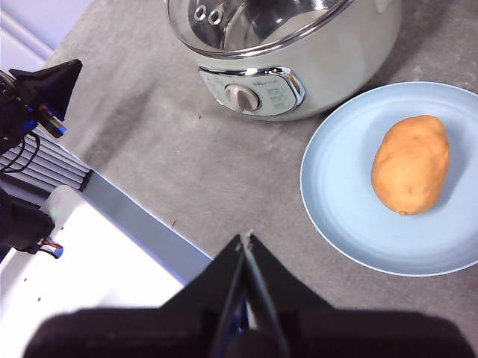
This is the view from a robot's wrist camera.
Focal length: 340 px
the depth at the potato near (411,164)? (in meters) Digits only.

0.289

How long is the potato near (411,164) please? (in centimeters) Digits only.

9.2

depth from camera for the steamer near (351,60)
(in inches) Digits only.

13.2

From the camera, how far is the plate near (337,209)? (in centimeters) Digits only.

35.6

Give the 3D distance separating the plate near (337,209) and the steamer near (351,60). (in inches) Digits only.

6.0

